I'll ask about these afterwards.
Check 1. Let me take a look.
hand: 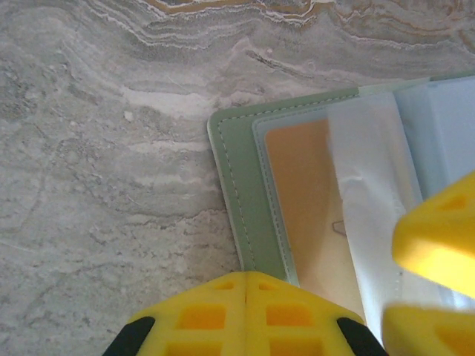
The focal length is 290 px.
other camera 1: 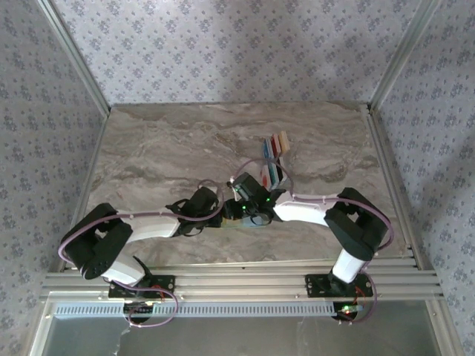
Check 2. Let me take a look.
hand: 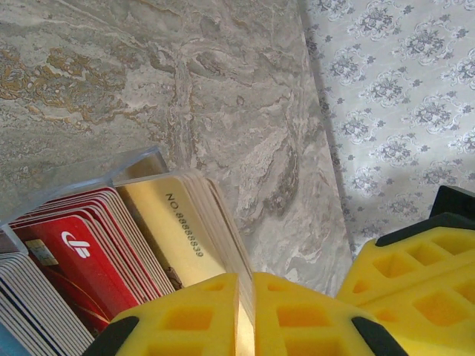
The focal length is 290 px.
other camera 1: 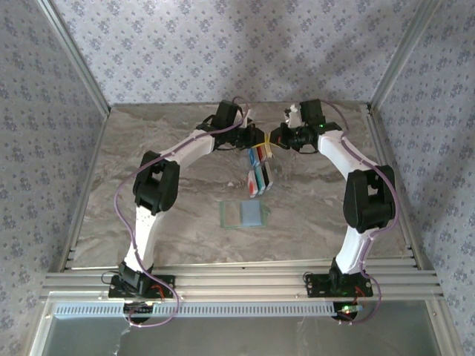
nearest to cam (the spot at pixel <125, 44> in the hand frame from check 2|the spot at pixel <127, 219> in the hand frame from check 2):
spot at pixel <127, 219> in the hand frame from check 2
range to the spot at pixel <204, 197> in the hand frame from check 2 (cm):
8.8
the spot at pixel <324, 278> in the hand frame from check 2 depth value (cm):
47.4
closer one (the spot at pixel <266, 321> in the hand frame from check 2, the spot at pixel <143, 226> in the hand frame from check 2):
spot at pixel <266, 321> in the hand frame from check 2
